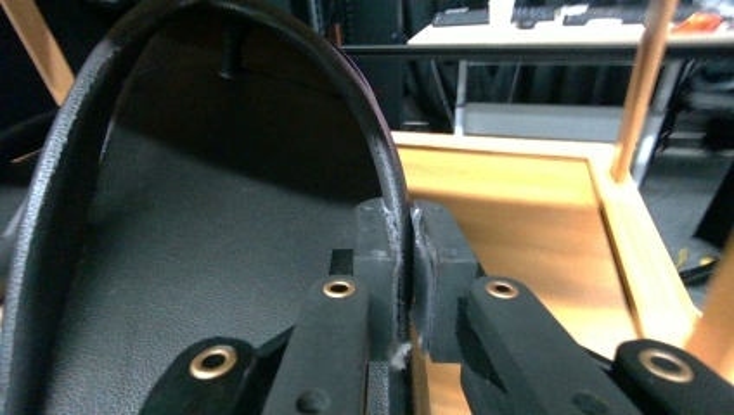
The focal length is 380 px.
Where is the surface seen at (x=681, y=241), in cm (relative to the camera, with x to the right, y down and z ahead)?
(113.3, 12.3, 134.3)

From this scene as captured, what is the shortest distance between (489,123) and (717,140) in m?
1.15

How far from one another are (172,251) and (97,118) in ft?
0.22

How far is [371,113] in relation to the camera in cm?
11.1

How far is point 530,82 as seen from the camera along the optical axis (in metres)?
1.87

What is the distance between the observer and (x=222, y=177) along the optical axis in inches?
7.09

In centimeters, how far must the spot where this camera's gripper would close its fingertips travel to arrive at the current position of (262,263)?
7.2

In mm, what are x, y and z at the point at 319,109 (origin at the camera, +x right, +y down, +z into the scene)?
(-23, -47, 182)

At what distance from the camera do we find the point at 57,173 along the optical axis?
5.77 inches

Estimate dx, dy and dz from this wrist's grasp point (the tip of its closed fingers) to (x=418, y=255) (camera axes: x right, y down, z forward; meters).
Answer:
(0.004, 0.005, -0.022)

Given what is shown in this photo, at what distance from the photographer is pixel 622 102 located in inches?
71.24

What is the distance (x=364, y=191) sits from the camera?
0.516 feet

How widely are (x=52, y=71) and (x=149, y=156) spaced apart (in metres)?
0.25

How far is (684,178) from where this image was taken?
1.69 m

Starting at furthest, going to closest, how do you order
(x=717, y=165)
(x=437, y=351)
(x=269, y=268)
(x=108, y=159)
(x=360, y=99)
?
(x=717, y=165), (x=108, y=159), (x=269, y=268), (x=360, y=99), (x=437, y=351)

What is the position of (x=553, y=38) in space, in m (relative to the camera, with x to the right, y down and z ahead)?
(0.523, -0.473, 1.048)

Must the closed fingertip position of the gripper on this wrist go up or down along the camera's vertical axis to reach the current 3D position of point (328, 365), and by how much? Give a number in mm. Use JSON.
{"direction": "down", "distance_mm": 17}

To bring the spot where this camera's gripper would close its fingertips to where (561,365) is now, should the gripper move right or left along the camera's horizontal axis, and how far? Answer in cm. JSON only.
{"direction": "right", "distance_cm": 1.9}

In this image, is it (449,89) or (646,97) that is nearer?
(646,97)

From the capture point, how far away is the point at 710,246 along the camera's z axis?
1.29 m

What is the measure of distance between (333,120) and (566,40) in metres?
1.08

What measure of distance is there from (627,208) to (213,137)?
21.4cm

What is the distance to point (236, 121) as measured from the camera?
7.34 inches

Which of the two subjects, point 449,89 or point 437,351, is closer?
point 437,351

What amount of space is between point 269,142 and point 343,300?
129 mm

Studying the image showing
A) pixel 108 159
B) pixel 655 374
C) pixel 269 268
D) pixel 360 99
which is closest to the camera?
pixel 655 374

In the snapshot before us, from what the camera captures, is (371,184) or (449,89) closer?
(371,184)
